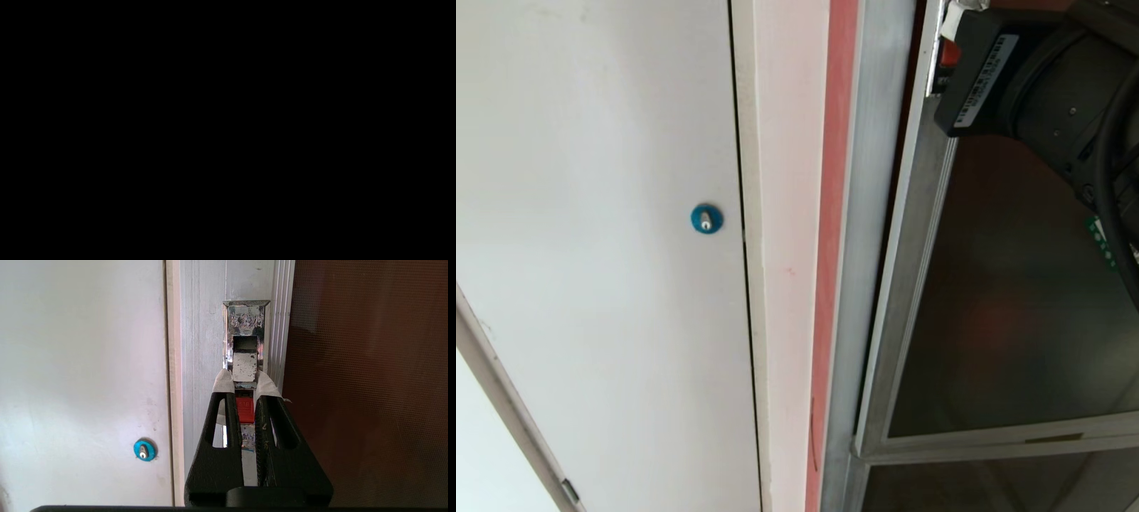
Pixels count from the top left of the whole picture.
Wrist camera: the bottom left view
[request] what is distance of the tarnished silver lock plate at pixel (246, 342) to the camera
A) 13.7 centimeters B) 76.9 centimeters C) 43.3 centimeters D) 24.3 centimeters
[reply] A)
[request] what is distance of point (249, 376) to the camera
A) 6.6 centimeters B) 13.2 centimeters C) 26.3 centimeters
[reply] B)
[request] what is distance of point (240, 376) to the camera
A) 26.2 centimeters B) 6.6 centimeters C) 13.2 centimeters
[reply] C)
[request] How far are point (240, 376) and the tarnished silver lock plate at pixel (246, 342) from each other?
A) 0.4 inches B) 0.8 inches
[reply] B)
